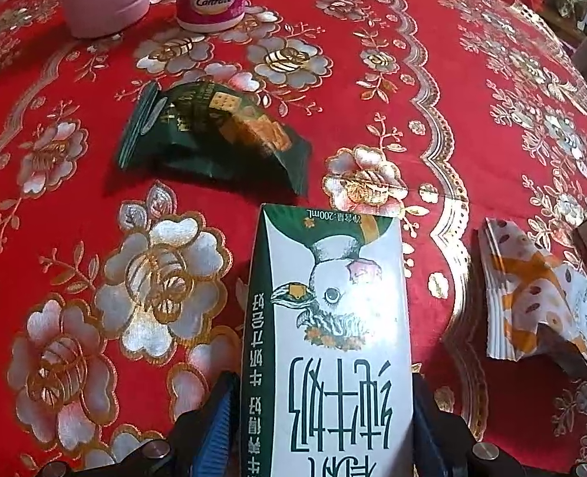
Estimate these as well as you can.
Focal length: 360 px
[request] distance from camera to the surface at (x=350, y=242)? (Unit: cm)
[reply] Around 11.3cm
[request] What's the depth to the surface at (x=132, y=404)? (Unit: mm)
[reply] Around 114mm
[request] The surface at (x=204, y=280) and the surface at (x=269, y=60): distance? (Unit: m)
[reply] Around 0.152m
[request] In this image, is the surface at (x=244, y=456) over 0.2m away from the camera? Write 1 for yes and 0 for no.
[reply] 0
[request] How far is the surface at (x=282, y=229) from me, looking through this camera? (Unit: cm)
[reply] Around 11.2cm
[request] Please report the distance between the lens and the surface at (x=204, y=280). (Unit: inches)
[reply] Around 5.5in
